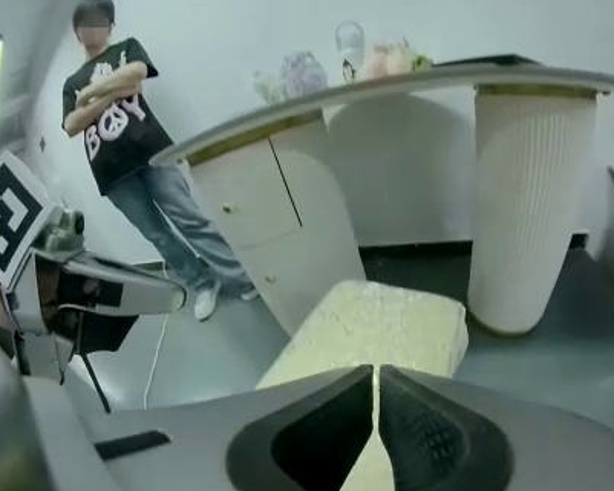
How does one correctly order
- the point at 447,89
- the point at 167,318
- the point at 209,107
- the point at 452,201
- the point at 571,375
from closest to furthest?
the point at 571,375 → the point at 447,89 → the point at 452,201 → the point at 209,107 → the point at 167,318

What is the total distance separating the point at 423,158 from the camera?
0.80m

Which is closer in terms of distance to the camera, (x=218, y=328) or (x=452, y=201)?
(x=452, y=201)

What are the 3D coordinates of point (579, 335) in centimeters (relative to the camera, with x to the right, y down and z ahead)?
(88.6, 30.9, 39.2)

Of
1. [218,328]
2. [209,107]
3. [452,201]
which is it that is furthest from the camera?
[218,328]

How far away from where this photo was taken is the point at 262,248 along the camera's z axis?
2.080 ft

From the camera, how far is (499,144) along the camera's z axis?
34.8cm

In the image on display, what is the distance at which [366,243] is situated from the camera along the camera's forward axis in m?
1.14

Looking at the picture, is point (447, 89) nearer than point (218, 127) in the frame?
No

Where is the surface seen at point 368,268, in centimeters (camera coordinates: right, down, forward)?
(30.2, 11.5, 113.0)

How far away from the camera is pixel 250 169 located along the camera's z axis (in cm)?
52.1

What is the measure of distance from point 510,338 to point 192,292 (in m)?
1.71

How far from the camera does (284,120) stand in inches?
19.58

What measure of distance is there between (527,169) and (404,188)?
0.59m

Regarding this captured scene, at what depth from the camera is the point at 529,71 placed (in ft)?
0.62

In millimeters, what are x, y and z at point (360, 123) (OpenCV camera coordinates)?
(187, -484, 842)

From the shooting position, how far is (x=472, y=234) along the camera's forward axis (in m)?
0.86

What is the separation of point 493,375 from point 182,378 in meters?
1.29

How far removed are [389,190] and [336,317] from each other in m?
0.72

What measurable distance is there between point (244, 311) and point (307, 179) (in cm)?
86.6

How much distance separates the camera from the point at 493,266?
486mm

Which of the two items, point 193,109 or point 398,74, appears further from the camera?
point 193,109

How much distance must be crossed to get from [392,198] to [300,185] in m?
0.54
